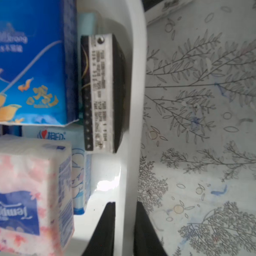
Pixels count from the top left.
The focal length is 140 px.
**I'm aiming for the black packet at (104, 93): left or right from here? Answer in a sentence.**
To line up with the black packet at (104, 93), the gripper must shift left.

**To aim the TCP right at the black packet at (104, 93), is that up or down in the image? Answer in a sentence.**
In the gripper's camera frame, the direction toward the black packet at (104, 93) is up.

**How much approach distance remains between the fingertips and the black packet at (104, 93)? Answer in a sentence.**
Counting only the direction the gripper points, the black packet at (104, 93) is ahead of the jaw tips by 18 mm.

